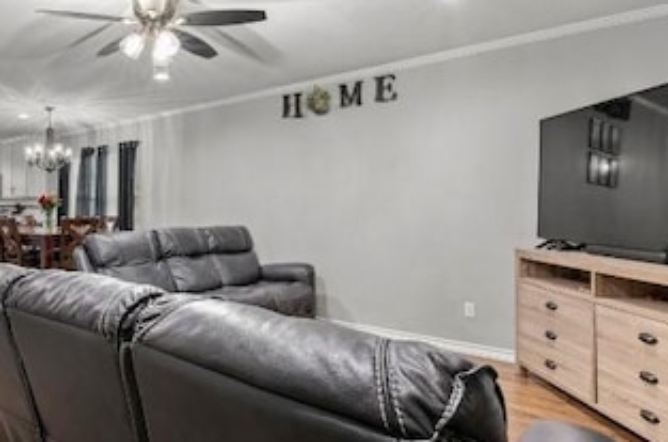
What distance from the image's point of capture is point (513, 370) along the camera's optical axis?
4319mm

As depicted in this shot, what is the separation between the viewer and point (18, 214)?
841 centimetres

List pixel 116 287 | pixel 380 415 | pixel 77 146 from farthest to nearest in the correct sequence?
1. pixel 77 146
2. pixel 116 287
3. pixel 380 415

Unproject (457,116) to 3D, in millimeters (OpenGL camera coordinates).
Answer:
(916, 841, -4744)

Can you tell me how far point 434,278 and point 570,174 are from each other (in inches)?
54.0

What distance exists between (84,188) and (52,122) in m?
1.17

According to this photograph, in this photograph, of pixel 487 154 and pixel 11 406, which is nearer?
pixel 11 406

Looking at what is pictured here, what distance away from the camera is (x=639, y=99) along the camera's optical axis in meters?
3.47

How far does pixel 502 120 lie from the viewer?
15.0ft

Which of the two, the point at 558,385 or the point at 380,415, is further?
the point at 558,385

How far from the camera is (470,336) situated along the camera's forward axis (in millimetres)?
4724

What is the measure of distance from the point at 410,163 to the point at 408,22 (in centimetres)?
134

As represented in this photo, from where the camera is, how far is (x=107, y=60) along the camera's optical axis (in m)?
4.37

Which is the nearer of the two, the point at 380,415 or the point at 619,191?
the point at 380,415

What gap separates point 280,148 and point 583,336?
3.30 meters

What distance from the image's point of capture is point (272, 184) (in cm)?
581

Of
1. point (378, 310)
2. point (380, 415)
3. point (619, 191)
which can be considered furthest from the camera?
point (378, 310)

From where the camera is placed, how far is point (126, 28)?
3622 millimetres

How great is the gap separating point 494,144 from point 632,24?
1098 mm

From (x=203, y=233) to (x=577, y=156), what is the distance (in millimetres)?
3035

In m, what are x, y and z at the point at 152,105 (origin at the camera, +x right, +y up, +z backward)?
(-2.21, 1.40, -6.25)

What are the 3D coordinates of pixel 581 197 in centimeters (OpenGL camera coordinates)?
(145, 14, -383)

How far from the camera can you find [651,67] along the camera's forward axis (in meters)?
4.11
